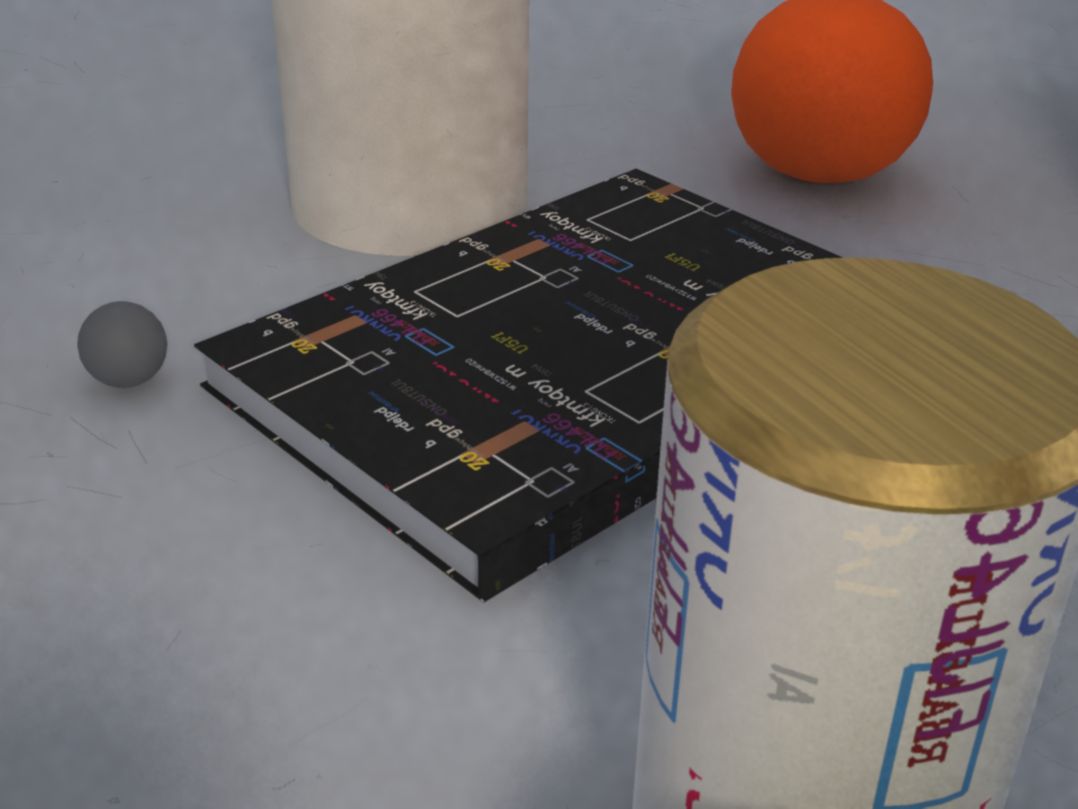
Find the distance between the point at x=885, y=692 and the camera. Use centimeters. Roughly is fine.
20

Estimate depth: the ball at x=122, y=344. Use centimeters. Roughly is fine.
40

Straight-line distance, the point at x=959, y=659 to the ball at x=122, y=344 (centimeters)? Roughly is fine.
28

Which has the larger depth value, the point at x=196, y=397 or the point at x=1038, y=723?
point at x=196, y=397

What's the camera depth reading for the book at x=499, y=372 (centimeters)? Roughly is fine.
39

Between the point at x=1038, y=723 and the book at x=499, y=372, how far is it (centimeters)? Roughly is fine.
17

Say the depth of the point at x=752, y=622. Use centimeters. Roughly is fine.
20

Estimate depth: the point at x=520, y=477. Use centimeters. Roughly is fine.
35

